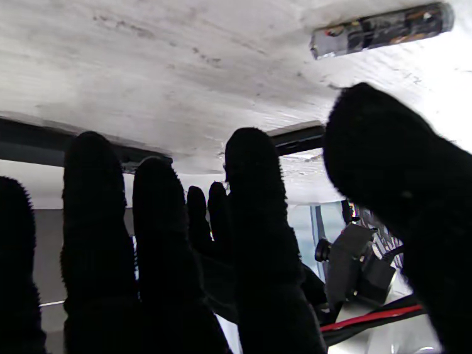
### How much distance separates the camera from the loose battery seen at (383,29)?
11 centimetres

### Quick check: width of the loose battery seen at (383,29)?
1 centimetre

